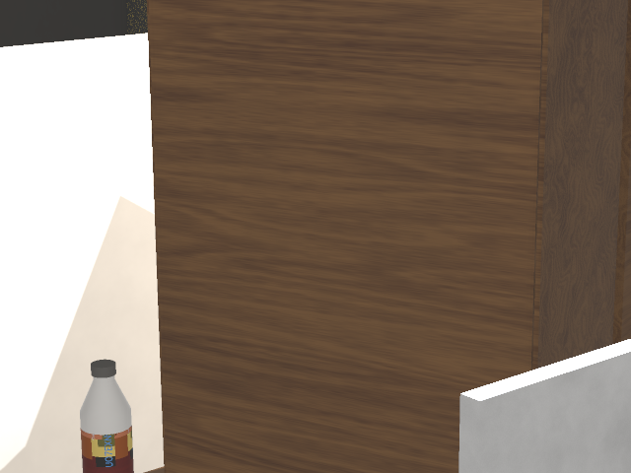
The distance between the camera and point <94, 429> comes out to 1.75 metres.
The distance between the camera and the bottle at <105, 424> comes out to 1.75 metres.
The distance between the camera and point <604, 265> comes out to 1.50 metres.
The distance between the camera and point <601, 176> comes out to 1.46 metres.
